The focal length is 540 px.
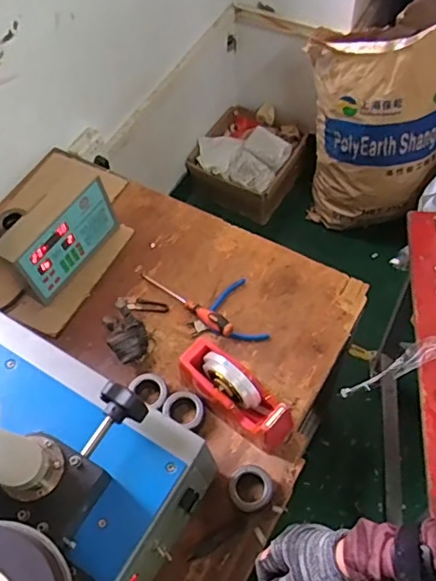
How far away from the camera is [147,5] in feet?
4.42

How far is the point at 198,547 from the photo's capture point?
2.639 feet

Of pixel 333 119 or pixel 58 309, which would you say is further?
pixel 333 119

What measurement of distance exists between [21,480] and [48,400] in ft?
0.55

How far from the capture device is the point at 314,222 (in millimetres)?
1847

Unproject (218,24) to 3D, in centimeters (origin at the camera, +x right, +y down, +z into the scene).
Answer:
(0.1, -76.9, 161.0)

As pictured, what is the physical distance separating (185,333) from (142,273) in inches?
6.18

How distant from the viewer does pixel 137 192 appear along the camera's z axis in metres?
1.14

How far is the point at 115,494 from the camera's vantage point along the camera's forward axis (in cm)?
66.0

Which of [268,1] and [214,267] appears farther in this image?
[268,1]

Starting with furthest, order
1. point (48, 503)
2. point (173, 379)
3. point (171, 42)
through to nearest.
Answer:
point (171, 42), point (173, 379), point (48, 503)

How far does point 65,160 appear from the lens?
3.875 ft

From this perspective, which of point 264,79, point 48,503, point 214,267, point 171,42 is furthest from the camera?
point 264,79

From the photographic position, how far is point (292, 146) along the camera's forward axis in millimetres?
1758

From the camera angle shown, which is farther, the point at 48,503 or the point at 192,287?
the point at 192,287

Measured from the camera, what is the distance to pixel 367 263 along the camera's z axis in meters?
1.80

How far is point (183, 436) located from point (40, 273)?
44.9cm

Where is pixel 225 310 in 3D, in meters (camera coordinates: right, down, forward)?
(0.015, 0.039, 1.002)

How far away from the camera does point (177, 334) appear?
982 mm

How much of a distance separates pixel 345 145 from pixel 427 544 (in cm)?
126.0

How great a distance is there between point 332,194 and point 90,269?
91.8 cm

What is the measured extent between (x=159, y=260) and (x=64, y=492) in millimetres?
541

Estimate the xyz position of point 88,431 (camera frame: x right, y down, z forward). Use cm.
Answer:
(-16.6, 18.3, 68.8)
